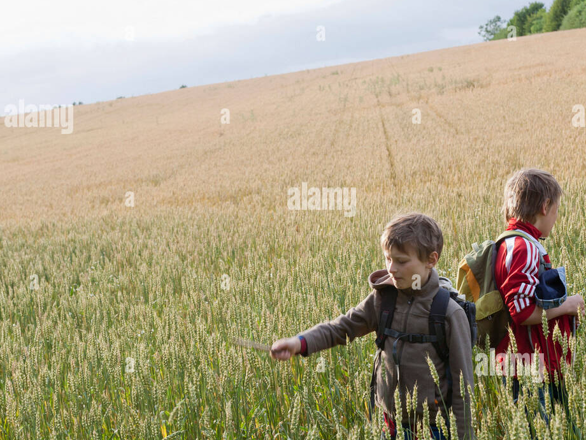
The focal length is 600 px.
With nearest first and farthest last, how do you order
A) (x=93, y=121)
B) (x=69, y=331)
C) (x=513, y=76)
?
(x=69, y=331), (x=513, y=76), (x=93, y=121)

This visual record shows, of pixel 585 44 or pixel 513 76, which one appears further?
pixel 585 44

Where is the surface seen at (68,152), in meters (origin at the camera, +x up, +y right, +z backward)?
(3.28, -10.95, -29.82)

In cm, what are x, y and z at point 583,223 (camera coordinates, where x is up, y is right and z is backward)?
(-3, 270, -543)

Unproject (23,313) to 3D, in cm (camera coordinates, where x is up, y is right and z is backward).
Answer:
(-82, -237, -536)

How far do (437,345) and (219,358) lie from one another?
1.21 m

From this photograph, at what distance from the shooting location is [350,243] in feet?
20.0

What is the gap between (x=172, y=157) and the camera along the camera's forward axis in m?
22.0

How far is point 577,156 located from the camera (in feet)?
33.6

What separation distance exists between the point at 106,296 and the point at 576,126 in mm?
12819

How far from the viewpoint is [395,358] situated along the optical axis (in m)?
2.17

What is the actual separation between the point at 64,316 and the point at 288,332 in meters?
2.53

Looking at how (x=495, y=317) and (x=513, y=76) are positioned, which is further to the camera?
(x=513, y=76)

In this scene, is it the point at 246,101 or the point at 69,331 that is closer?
the point at 69,331

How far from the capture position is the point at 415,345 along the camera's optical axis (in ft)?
7.07

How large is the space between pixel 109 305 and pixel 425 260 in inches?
135

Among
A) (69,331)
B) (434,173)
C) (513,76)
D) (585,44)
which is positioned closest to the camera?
(69,331)

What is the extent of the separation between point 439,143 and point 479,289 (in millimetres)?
13188

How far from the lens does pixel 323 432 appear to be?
2.52 metres

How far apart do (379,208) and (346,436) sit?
6014 mm

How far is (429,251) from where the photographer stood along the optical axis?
2.10 m

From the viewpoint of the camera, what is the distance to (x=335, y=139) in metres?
19.5

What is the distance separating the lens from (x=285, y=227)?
788 cm
